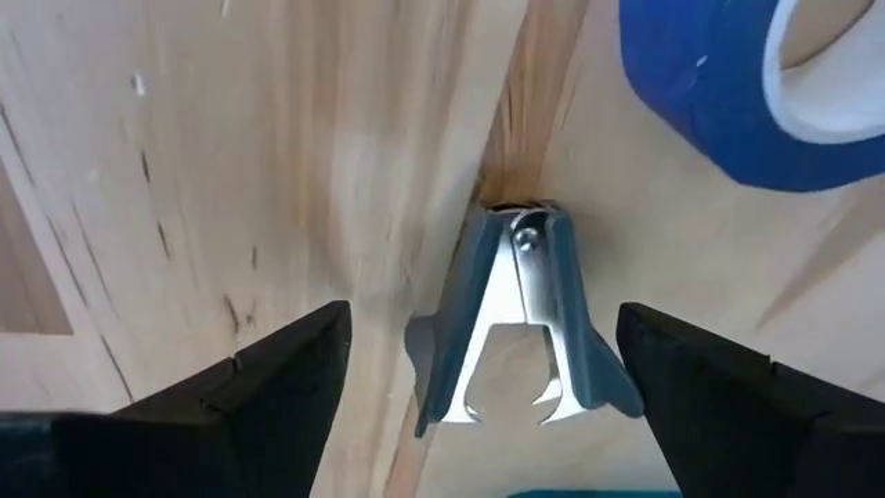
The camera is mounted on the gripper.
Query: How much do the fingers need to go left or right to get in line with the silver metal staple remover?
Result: 0.5 centimeters to the right
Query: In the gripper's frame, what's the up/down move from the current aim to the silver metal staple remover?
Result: 1.7 centimeters up
